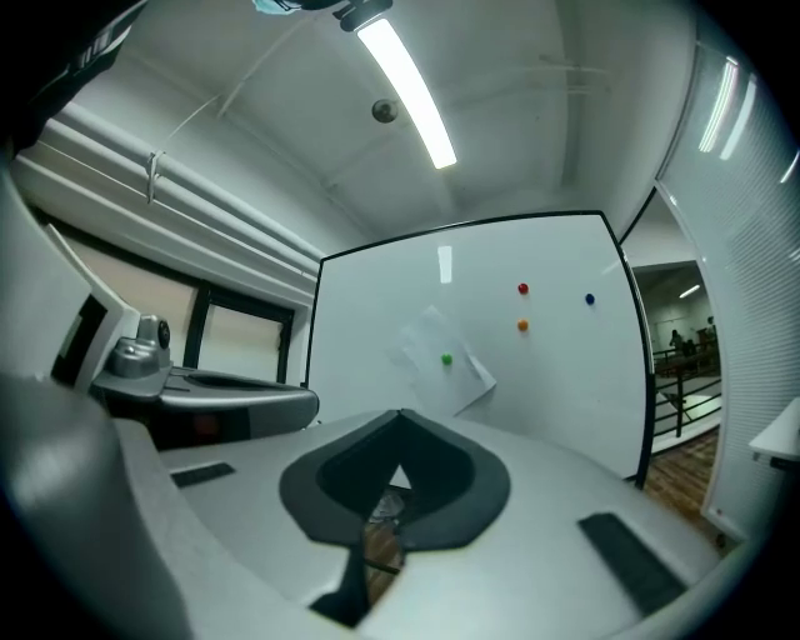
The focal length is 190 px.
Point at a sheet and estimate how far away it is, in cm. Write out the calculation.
Location: (430, 345)
Edges: (406, 326), (469, 405)
Apparent size = √((469 − 406)² + (405 − 326)²) = 101 px
Actual size ≈ 29.9 cm
Distance from the camera = focal length × actual size ÷ apparent size = 190 × 29.9 ÷ 101 = 56.2 cm
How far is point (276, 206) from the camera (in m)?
1.491
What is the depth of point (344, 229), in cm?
227.6
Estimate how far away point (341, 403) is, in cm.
61.7
